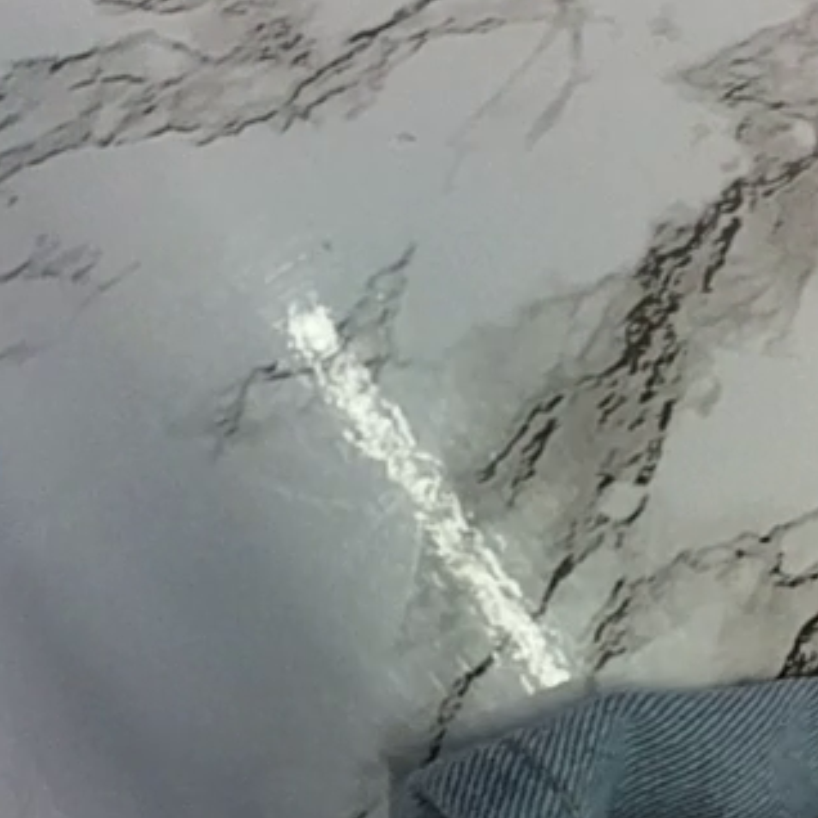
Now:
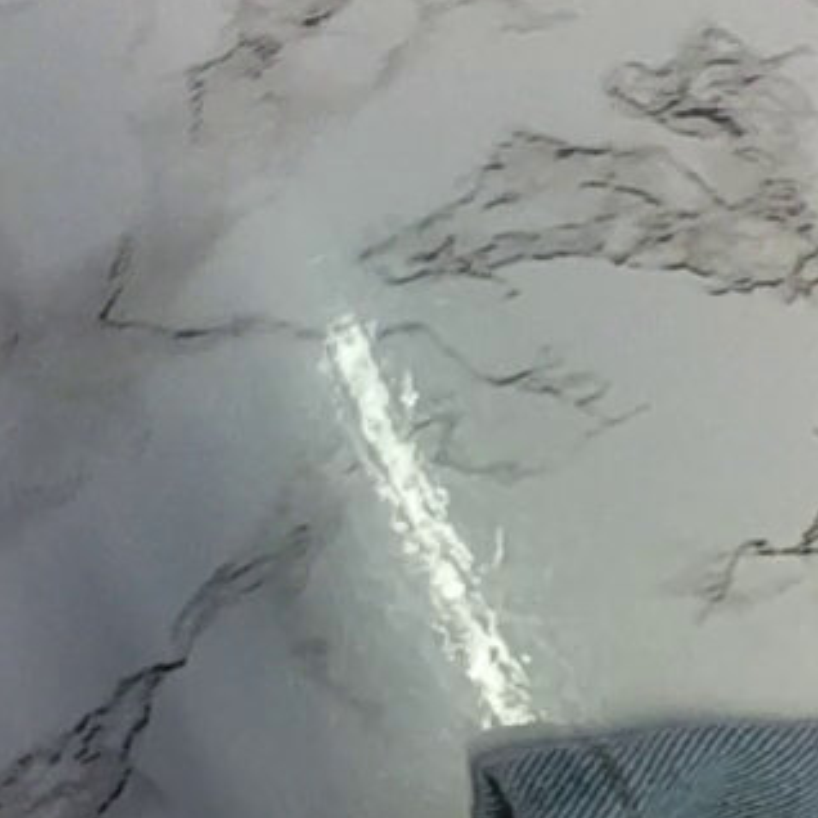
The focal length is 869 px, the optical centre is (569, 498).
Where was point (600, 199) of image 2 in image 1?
[88, 95]
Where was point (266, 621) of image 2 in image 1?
out of view
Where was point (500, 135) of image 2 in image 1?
[2, 70]
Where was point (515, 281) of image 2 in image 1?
[15, 188]
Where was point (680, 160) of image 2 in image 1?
[165, 36]
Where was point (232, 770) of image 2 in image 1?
out of view
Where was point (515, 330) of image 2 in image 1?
[16, 229]
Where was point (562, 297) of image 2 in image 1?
[54, 189]
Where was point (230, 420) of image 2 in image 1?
out of view
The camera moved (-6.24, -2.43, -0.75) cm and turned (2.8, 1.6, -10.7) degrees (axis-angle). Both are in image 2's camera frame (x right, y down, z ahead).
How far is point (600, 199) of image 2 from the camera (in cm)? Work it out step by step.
Match in image 1: (88, 95)
Lens distortion: too large to triangulate
Estimated depth ≈ 10.8 cm
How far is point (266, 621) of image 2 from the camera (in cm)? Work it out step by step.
Match in image 1: out of view, so can't triangulate
Estimated depth ≈ 9.3 cm
